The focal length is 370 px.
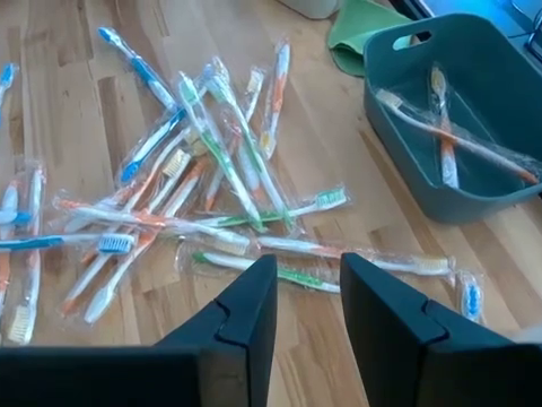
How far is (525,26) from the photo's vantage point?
1.68 meters

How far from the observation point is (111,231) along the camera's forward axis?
336mm

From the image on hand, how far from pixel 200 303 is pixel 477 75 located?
37.1 cm

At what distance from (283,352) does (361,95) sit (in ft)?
0.97

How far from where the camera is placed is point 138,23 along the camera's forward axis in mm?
493

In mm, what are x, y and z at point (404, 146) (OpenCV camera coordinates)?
(124, -53, 334)

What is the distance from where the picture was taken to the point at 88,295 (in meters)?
0.32

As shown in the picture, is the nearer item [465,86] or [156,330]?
[156,330]

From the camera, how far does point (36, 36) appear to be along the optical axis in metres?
0.48

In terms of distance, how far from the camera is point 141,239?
1.093ft

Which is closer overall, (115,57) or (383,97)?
(383,97)

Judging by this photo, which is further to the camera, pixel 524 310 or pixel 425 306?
pixel 524 310

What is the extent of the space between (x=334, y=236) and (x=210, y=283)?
0.403ft

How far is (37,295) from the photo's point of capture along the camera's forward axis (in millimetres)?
325

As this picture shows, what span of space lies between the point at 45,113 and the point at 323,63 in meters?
0.33

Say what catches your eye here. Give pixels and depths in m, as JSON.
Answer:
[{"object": "table", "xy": [59, 45], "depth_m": 0.476}]

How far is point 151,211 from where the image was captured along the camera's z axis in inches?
13.90

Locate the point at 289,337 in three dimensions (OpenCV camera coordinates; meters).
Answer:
(0.016, 0.112, 0.306)
